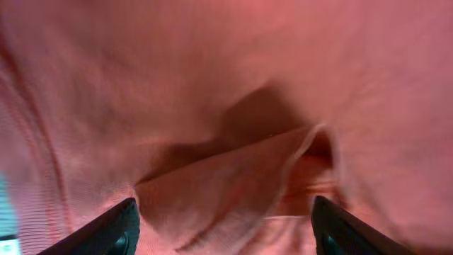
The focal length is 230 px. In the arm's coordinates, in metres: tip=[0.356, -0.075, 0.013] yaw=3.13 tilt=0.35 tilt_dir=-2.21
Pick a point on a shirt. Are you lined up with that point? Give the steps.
Shirt: at (233, 178)
Where the gripper would land: (216, 187)
Offset right in the picture ≈ 0.009 m
Offset up in the picture ≈ 0.004 m
Picture right, in the arm's axes = (cos(yaw), sin(yaw)) = (cos(3.13), sin(3.13)) = (-1.000, 0.012)
Picture up, in the arm's axes = (-sin(yaw), cos(yaw)) = (-0.012, -1.000)
Move = offset right × picture right + offset up × picture up = 0.009 × (-1.000, 0.012) + 0.004 × (-0.012, -1.000) = (-0.009, -0.004) m
New position = tip + move = (0.356, -0.075) + (-0.009, -0.004) = (0.347, -0.079) m
Length of the move = √((-0.009)² + (-0.004)²) = 0.010 m
Lined up (within 0.02 m)? 0.010 < 0.02, so yes
